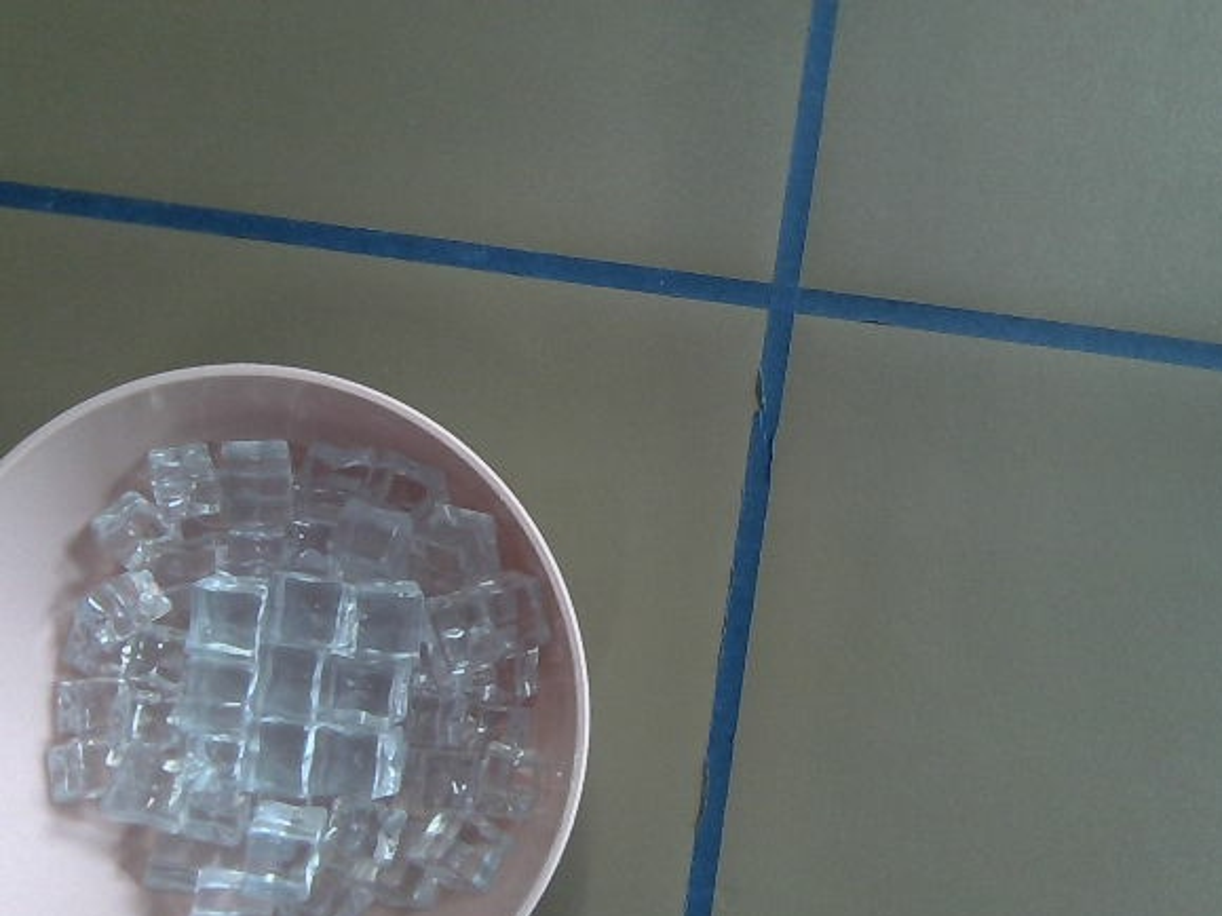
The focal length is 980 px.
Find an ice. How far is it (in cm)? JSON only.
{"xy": [184, 484], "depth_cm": 32.5}
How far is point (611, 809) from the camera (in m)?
0.373
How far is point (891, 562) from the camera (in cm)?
37.7
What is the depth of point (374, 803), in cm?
32.6
